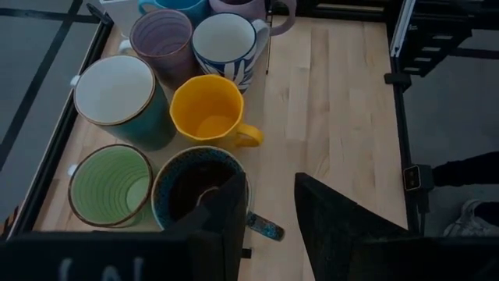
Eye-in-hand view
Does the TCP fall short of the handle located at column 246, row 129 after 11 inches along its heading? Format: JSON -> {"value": false}
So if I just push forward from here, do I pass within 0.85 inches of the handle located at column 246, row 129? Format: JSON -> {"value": false}
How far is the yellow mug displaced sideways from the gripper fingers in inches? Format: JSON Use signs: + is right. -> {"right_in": -3.0}
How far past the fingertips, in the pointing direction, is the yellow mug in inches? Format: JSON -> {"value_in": 10.5}
